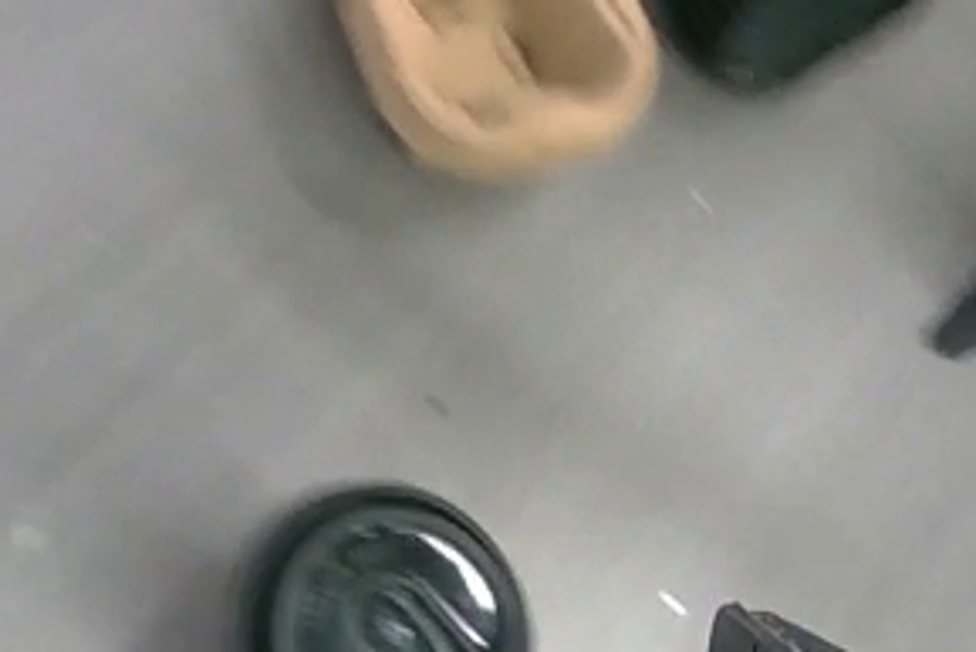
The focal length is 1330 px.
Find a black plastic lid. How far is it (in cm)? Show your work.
Location: (383, 606)
Edge pixels: (244, 643), (528, 643)
Span in pixels = 528 − 244 = 284 px
Actual span ≈ 8.0 cm
Distance from the camera = focal length × actual span / span in pixels = 1330 × 8.0 / 284 = 37.5 cm
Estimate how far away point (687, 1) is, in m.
0.555
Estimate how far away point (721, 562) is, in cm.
51.9
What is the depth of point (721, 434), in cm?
53.4
